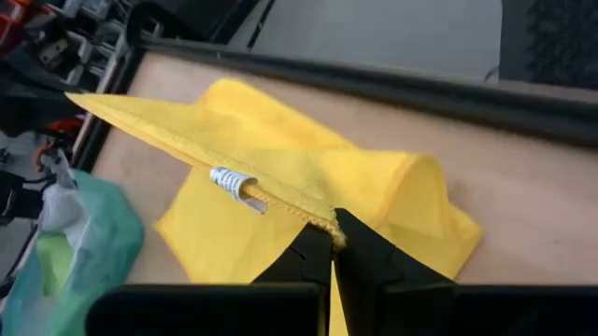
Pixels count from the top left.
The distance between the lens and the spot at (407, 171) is 0.164 metres.
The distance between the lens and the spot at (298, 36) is 1.645 metres.
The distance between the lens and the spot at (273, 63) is 0.304 metres.
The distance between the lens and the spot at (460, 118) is 0.187 metres.
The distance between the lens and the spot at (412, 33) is 1.210 metres.
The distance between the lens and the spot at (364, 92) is 0.233 metres.
